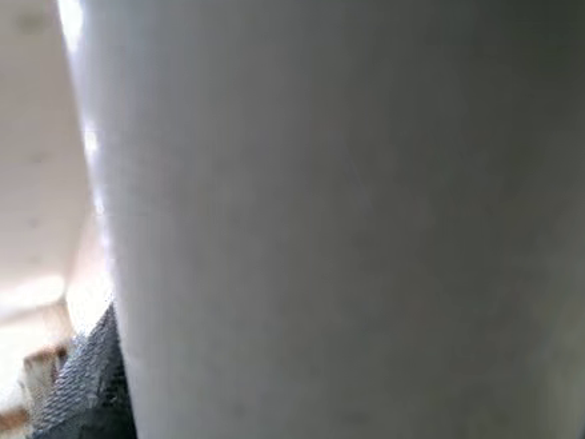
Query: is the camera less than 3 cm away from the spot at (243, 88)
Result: No
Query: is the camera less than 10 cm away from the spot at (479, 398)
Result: Yes
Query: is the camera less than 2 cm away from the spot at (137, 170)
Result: No
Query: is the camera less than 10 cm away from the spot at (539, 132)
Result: Yes
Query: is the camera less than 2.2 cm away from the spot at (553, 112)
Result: No
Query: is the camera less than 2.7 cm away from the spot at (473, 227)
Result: No
